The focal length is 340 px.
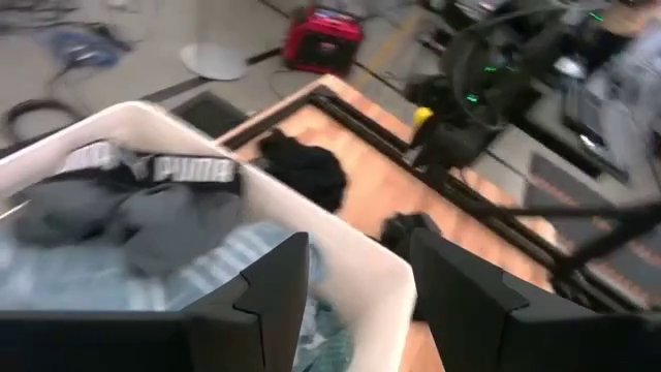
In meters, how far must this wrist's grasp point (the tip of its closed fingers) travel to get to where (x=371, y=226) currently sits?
0.577

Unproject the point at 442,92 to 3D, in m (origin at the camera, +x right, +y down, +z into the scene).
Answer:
(0.156, -0.139, 0.477)

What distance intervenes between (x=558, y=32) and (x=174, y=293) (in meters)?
0.550

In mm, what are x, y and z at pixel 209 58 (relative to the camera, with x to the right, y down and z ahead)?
(-786, -830, 2108)

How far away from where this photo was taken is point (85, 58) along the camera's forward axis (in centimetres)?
177.6

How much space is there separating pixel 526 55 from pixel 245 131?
0.504 meters

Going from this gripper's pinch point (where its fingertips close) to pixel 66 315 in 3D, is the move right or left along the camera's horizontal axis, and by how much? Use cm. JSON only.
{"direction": "left", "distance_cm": 3.9}

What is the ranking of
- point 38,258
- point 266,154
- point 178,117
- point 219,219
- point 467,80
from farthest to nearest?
point 178,117, point 266,154, point 467,80, point 219,219, point 38,258

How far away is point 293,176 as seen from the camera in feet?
2.145

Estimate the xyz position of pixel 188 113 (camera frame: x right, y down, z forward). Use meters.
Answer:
(-0.424, -0.223, 0.976)

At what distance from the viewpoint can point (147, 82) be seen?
1.829m

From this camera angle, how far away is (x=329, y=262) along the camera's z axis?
0.388 metres

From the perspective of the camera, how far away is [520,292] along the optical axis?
0.212ft

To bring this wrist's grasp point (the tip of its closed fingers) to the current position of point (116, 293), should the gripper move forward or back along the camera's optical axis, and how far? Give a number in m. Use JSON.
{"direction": "forward", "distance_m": 0.162}

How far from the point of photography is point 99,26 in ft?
6.483

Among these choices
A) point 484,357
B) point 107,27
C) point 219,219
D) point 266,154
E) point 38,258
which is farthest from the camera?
point 107,27

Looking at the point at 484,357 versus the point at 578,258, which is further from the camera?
the point at 578,258

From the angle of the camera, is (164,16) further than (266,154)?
Yes

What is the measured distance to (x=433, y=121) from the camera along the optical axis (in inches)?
20.67

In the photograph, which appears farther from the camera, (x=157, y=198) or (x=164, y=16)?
(x=164, y=16)

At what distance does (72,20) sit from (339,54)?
1.625m

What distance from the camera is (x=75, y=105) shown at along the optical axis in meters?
1.564

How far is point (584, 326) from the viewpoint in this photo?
0.043 metres

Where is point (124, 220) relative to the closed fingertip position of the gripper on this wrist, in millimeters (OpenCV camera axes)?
(-185, 7, 169)

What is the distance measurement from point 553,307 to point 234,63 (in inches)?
93.30

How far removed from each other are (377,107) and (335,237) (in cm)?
62.4

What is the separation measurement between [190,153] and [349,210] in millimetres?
385
